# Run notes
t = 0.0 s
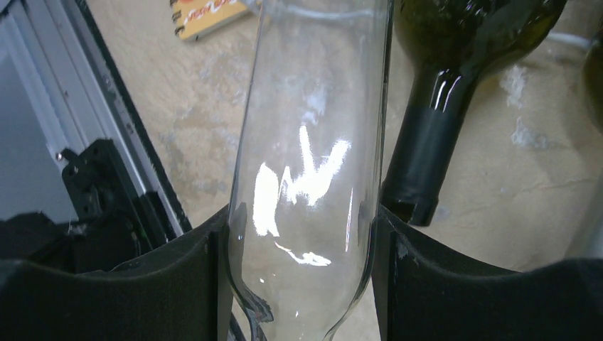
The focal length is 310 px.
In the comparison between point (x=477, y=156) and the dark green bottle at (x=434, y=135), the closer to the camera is the dark green bottle at (x=434, y=135).
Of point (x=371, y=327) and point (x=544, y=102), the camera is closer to point (x=544, y=102).
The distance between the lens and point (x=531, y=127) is 17.9 centimeters.
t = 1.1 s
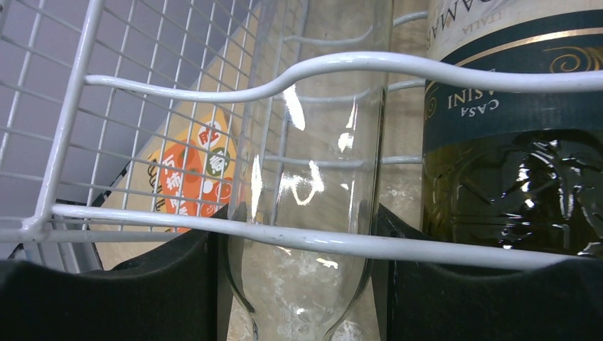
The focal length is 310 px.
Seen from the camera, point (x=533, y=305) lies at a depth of 4.1 centimeters.
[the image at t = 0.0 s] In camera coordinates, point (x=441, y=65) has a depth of 14.6 centimeters.
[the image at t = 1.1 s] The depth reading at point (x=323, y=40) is 12.1 centimeters.
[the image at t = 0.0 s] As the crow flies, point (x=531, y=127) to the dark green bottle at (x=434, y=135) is 7.8 centimeters.
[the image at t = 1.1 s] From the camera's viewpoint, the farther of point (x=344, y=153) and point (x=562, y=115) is point (x=344, y=153).
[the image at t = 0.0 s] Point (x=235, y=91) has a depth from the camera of 24.7 centimeters.
